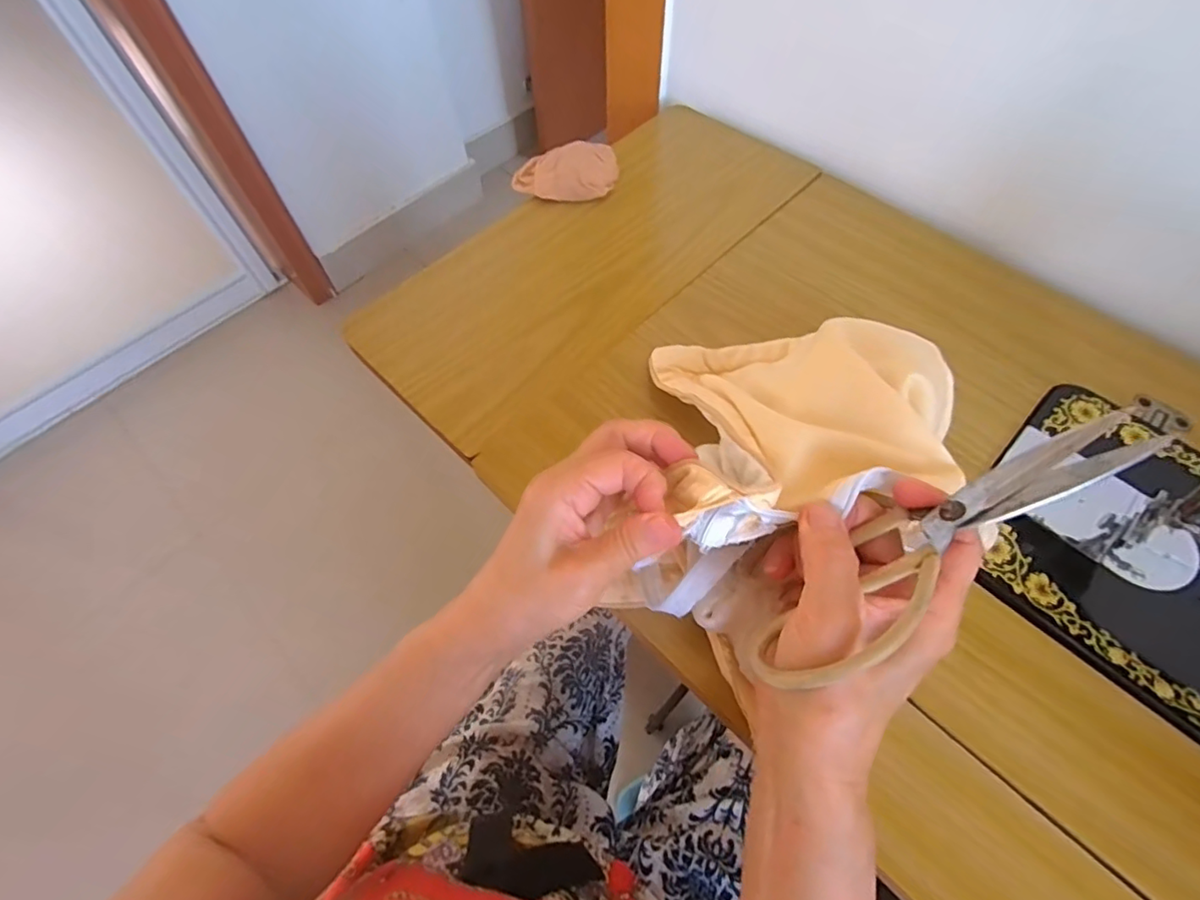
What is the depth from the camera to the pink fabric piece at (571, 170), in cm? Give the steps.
Edge pixels: (513, 175), (619, 175)
True size across the view ~ 9.6 cm
Apparent size = 619 - 513 = 106 px
Focal length ~ 560 px
Depth = focal length * true size / apparent size = 560 * 9.6 / 106 = 50.7 cm
